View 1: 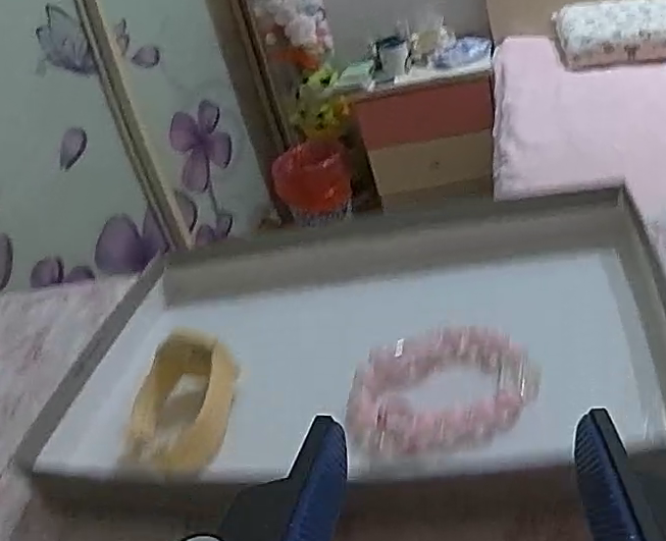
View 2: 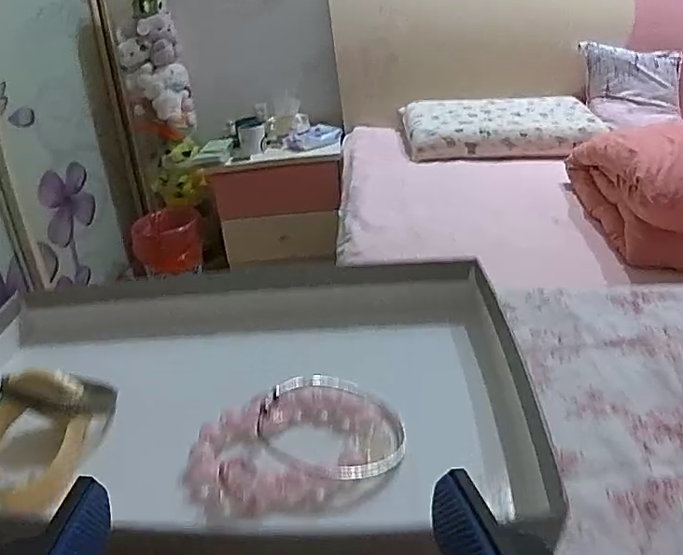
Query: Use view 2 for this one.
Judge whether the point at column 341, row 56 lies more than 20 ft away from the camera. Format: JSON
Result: {"result": false}
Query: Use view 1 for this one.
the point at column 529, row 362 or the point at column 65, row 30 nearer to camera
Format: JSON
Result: {"result": "point at column 529, row 362"}
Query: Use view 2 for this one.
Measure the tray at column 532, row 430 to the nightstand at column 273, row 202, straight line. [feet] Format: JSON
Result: {"result_ft": 5.9}
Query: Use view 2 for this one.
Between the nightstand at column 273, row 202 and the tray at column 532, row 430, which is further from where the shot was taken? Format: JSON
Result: {"result": "nightstand"}
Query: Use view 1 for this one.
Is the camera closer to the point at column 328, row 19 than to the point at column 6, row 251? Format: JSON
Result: {"result": false}
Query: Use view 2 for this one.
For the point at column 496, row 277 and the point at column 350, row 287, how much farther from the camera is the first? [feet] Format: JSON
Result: {"result_ft": 2.3}
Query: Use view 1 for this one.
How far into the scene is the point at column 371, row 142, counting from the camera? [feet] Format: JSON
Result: {"result_ft": 6.6}
